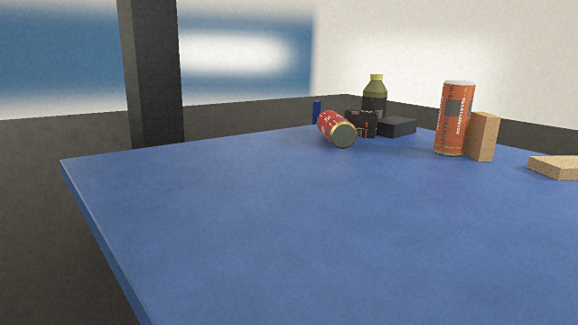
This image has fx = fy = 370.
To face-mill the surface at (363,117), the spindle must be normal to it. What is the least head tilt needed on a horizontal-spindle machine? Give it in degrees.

1 deg.

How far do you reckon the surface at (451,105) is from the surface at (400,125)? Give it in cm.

16.1 cm.

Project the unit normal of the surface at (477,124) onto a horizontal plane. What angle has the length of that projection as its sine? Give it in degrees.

90 deg.

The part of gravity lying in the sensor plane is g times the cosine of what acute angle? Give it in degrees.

18 deg.

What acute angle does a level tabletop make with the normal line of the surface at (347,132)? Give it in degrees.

0 deg.

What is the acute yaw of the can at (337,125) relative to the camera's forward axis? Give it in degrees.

8 deg.

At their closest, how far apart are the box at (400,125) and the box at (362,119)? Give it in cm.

1.0 cm.

